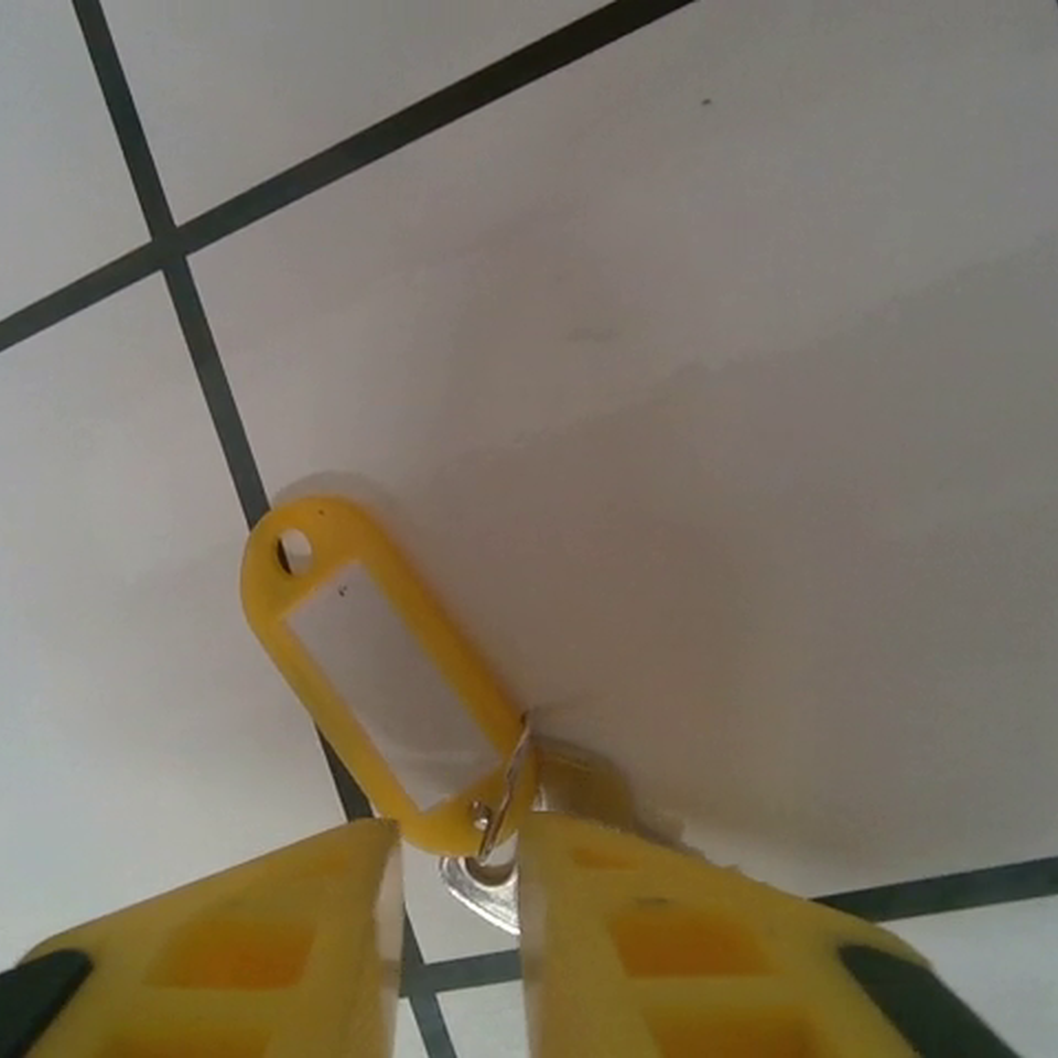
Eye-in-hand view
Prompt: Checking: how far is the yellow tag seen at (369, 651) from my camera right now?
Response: 4 inches

